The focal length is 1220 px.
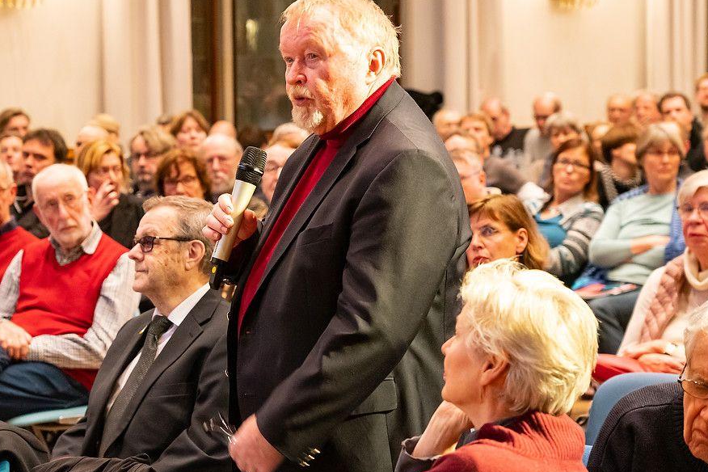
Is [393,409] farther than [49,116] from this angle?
No

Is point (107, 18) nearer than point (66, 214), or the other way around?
point (66, 214)

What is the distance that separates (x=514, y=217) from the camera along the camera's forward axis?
4.04m

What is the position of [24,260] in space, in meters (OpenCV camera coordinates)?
(-1.25, 0.09, 4.59)

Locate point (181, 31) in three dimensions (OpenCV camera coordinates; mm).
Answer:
(-1302, -1541, 9120)

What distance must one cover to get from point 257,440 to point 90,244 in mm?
2430

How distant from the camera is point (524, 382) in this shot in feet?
6.03

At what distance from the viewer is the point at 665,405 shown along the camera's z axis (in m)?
2.22

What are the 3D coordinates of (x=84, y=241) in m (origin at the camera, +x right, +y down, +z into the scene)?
(-0.99, 0.02, 4.46)

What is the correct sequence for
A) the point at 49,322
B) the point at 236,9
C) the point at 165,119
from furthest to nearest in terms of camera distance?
the point at 236,9
the point at 165,119
the point at 49,322

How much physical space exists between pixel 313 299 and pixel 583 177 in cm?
374

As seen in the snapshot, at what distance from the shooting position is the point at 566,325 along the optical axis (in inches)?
73.1

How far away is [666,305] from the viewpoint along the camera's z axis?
13.9ft

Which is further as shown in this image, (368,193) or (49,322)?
(49,322)

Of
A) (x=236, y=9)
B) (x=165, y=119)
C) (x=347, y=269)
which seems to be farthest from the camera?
(x=236, y=9)

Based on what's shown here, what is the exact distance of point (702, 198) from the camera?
413cm

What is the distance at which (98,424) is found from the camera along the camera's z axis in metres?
3.26

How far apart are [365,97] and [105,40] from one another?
6.99m

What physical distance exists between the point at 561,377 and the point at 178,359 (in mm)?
1530

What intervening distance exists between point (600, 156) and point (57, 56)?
4.38 meters

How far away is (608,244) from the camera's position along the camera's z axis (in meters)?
5.27

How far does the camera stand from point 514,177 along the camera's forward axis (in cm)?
655

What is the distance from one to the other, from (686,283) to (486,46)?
585 cm
